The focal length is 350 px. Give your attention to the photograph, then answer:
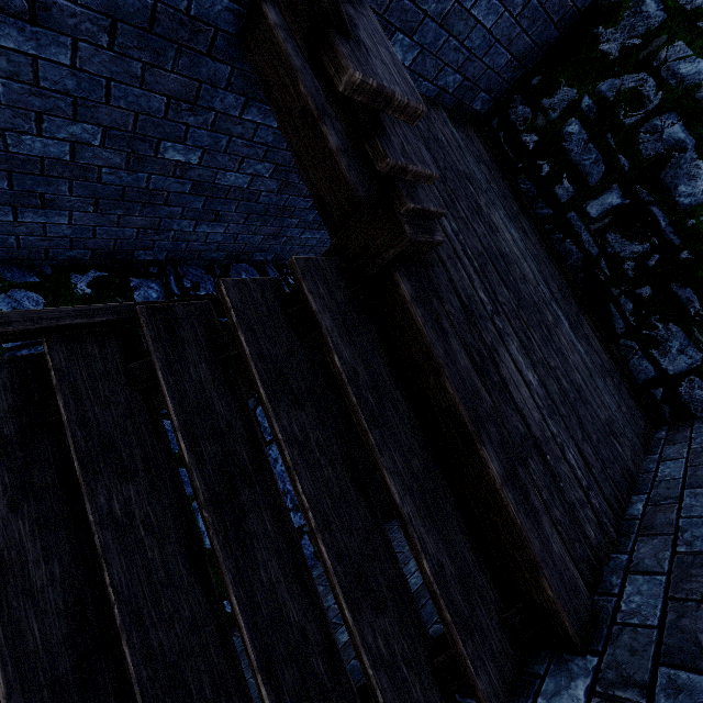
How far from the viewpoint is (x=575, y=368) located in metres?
2.92

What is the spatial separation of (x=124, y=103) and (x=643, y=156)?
14.7 ft

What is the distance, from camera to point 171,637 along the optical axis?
4.46 feet

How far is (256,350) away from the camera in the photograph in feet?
5.37

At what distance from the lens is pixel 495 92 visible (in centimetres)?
399

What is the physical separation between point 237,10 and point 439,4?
1.63m

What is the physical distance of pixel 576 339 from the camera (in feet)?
10.6

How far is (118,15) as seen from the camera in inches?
81.9

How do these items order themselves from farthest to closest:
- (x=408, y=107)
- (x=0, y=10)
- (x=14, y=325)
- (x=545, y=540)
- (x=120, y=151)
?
1. (x=120, y=151)
2. (x=0, y=10)
3. (x=545, y=540)
4. (x=14, y=325)
5. (x=408, y=107)

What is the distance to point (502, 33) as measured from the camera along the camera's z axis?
10.8ft

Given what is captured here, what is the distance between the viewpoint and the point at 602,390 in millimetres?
3109

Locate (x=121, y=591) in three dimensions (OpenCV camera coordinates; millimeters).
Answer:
(-870, 908, 1329)

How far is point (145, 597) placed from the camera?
1.36 metres

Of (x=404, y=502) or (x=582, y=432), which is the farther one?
(x=582, y=432)

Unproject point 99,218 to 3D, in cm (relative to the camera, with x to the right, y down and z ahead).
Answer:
(-240, -127, 335)

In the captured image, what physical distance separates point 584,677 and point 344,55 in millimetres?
2319

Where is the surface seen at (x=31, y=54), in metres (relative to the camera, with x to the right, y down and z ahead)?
(-1.89, -1.76, 2.08)

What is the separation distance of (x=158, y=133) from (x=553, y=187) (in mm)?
3951

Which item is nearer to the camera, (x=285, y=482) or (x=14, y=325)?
(x=14, y=325)

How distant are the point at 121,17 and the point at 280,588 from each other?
127 inches

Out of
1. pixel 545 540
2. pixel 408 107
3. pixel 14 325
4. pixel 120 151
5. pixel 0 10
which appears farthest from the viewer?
pixel 120 151

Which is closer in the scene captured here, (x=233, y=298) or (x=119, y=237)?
(x=233, y=298)

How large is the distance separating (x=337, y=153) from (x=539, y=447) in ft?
6.82
